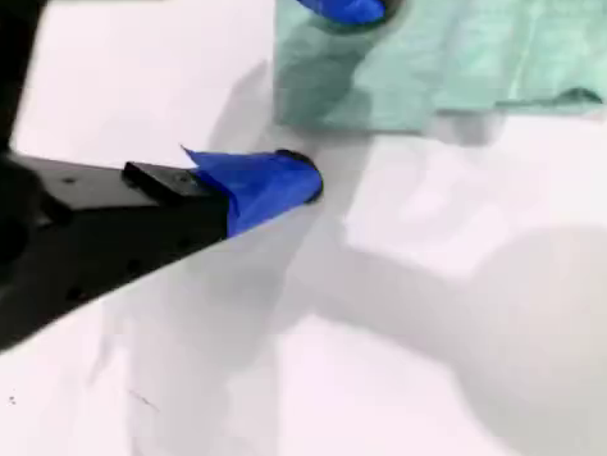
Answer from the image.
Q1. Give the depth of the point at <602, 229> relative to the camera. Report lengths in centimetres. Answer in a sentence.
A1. Relative to the camera, the point at <602, 229> sits at a depth of 8.5 centimetres.

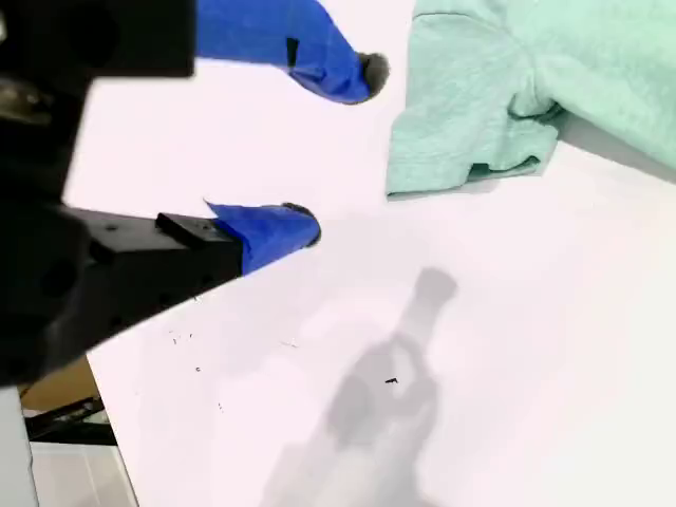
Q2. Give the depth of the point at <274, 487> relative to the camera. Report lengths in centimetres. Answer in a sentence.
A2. Relative to the camera, the point at <274, 487> sits at a depth of 19.5 centimetres.

